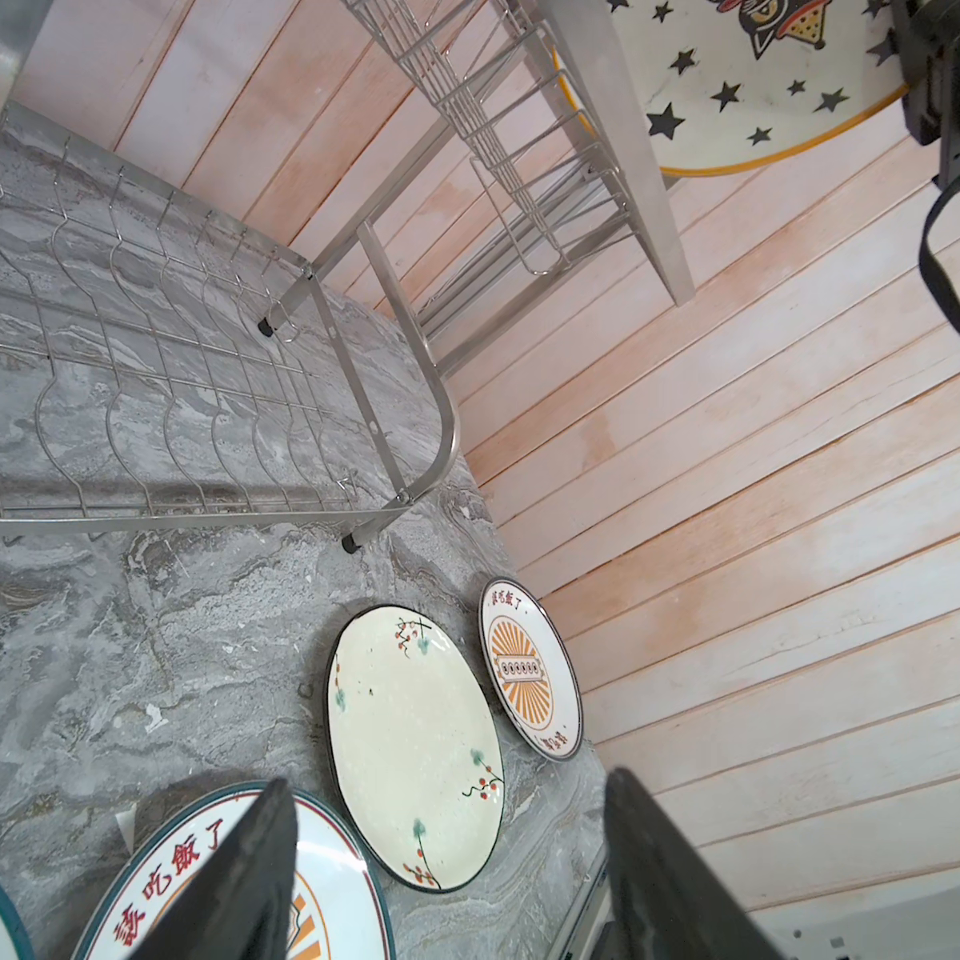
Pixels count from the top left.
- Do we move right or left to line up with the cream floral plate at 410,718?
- Left
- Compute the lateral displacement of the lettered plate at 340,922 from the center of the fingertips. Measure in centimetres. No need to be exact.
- Left 6 cm
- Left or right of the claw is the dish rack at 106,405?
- Left
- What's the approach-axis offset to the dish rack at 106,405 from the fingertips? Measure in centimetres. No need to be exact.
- 27 cm
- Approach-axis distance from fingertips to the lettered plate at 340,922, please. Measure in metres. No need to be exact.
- 0.11 m
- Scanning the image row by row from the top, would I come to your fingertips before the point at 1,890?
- Yes
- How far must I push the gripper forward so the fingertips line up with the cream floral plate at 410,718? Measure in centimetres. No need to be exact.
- 25 cm
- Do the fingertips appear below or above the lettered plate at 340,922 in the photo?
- Above
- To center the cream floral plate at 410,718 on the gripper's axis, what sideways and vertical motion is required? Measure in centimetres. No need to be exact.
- Left 3 cm, then down 26 cm
